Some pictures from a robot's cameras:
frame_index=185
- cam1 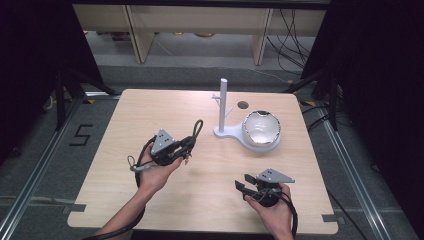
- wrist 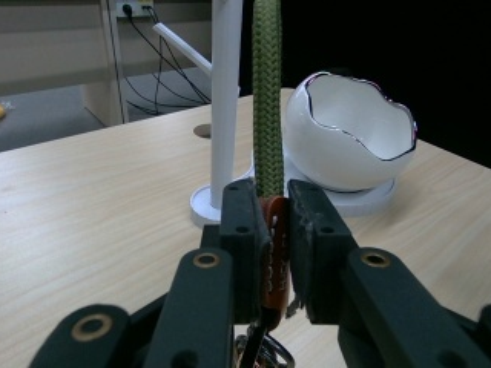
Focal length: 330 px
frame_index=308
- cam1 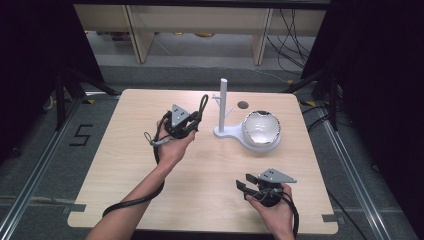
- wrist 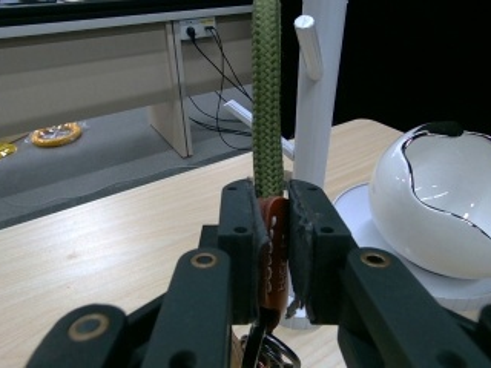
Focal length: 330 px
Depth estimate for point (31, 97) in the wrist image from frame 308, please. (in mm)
~1124 mm.
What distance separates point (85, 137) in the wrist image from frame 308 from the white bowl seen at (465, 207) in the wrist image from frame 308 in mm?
~1816 mm.
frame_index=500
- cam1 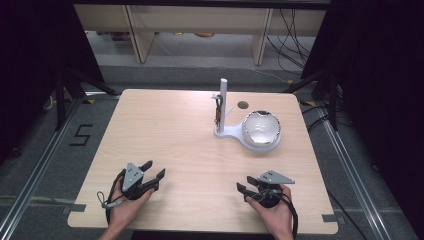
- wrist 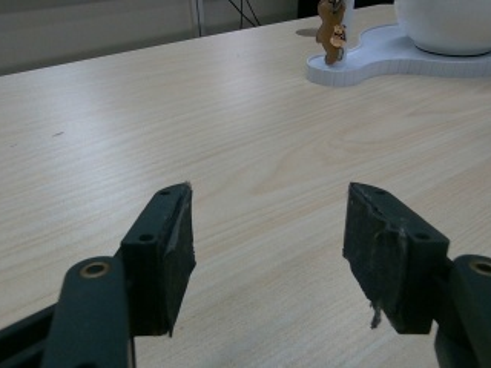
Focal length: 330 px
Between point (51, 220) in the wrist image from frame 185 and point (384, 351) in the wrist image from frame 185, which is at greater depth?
Point (51, 220) in the wrist image from frame 185.
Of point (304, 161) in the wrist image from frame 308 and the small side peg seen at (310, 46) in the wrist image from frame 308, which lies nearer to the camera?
The small side peg seen at (310, 46) in the wrist image from frame 308.
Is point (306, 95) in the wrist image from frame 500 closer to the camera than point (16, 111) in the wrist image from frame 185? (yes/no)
Yes.
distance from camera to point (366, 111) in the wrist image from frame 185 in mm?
~377 mm.
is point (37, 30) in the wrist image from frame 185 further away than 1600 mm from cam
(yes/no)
No.
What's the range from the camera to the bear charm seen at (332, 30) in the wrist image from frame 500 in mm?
~306 mm.
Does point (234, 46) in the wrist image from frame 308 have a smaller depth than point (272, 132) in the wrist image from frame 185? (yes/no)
No.
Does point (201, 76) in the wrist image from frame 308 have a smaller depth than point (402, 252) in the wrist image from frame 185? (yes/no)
No.
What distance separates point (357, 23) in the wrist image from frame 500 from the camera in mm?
~515 mm.
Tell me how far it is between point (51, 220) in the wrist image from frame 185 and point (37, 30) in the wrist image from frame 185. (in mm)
~1141 mm.
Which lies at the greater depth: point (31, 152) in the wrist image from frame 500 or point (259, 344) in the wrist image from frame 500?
Point (31, 152) in the wrist image from frame 500.
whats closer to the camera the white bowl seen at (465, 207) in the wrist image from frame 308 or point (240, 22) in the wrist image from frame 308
The white bowl seen at (465, 207) in the wrist image from frame 308.
